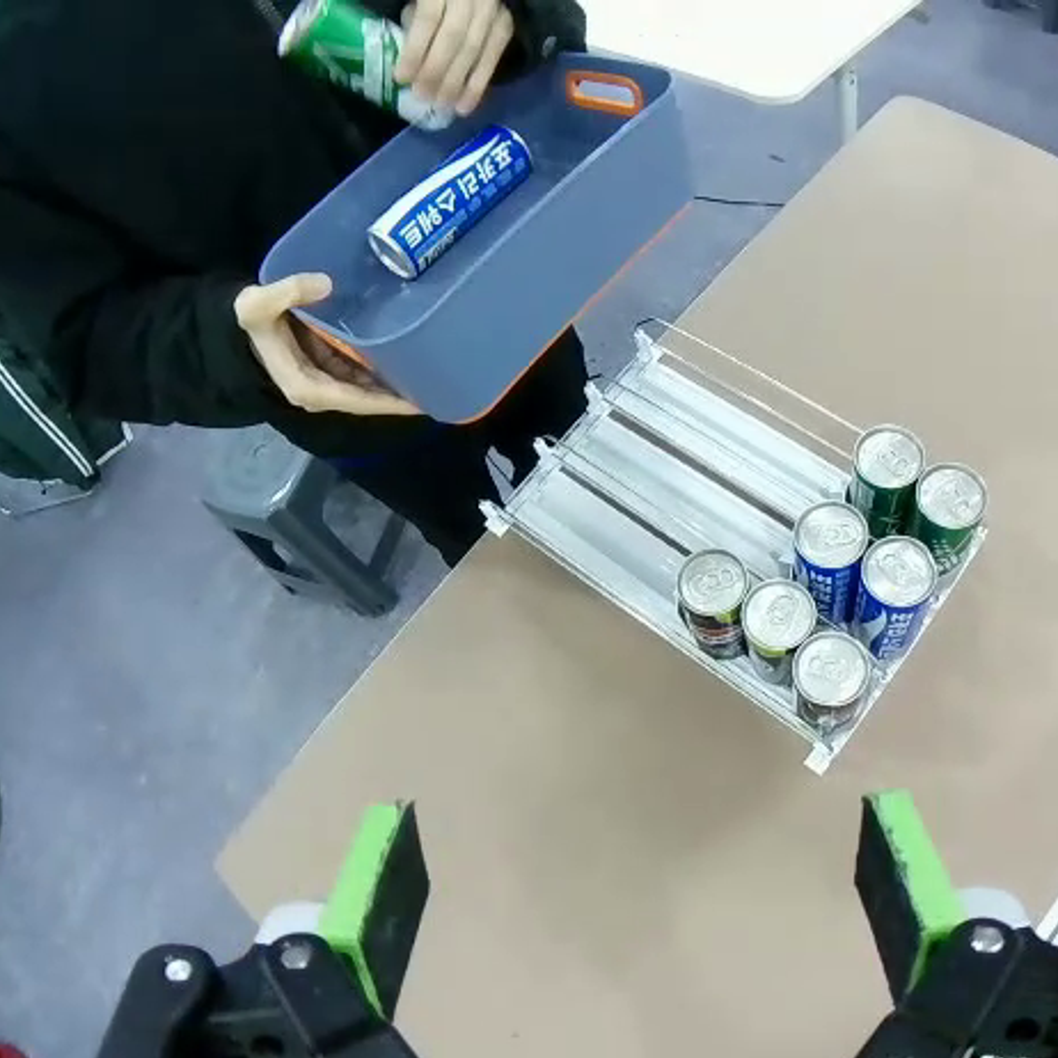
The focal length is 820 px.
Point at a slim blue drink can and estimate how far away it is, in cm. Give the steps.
Pixel: (901, 578)
Endpoints: (860, 594), (928, 603)
Span in pixels = √((928 - 860)² + (603 - 594)²) = 69 px
True span ≈ 4.7 cm
Depth = focal length × true span / span in pixels = 820 × 4.7 / 69 = 55.9 cm
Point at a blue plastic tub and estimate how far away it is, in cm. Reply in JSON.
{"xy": [452, 333], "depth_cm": 45.7}
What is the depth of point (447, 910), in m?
0.636
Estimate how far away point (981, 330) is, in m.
0.754
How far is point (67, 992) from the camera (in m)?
1.483
